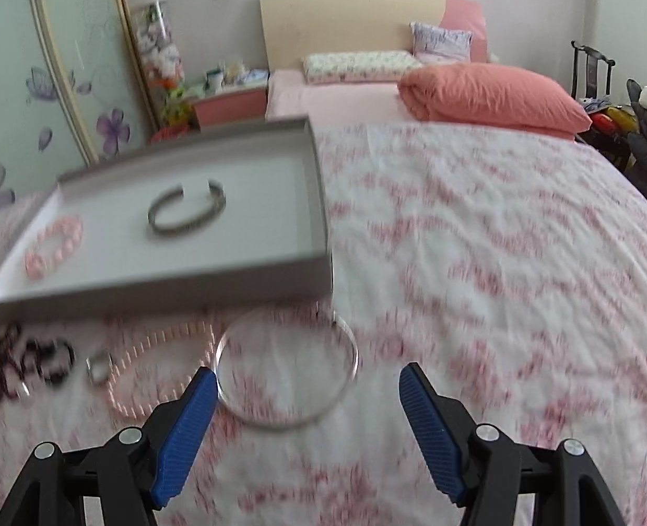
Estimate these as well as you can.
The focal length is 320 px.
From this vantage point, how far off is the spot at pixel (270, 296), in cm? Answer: That's 17.1cm.
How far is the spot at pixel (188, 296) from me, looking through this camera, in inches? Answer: It's about 6.5in away.
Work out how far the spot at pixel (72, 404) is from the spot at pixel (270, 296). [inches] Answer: Best guess: 5.5in.
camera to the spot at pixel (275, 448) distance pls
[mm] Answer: Roughly 123mm from the viewpoint.
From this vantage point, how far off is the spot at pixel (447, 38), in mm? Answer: Looks like 1582mm.
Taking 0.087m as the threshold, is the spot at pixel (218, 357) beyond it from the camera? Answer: Yes
